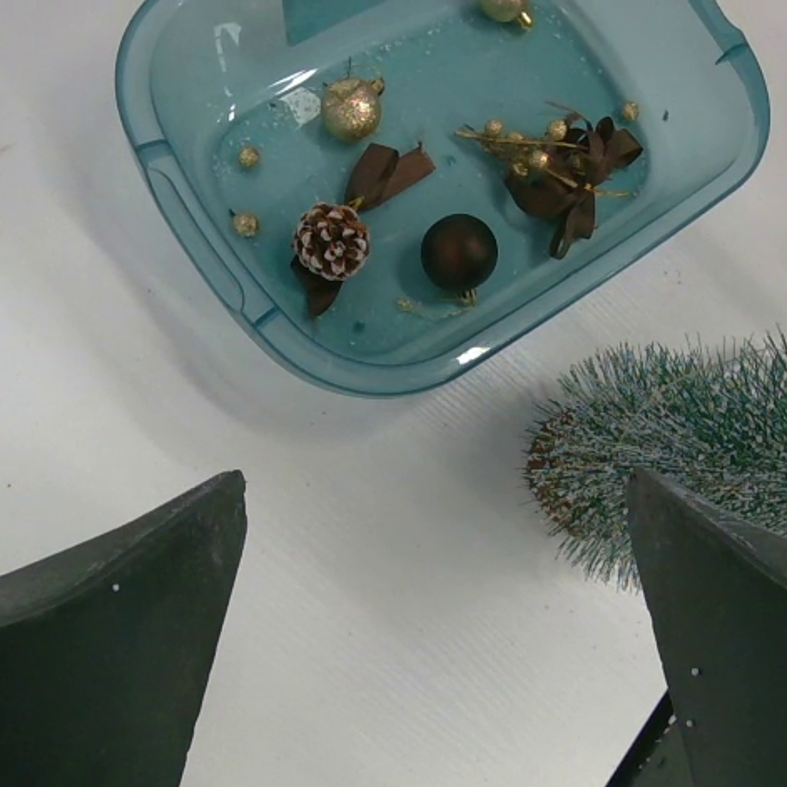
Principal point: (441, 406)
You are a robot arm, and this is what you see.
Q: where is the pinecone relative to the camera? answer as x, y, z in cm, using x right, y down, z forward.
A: -6.4, -9.5, 37.7
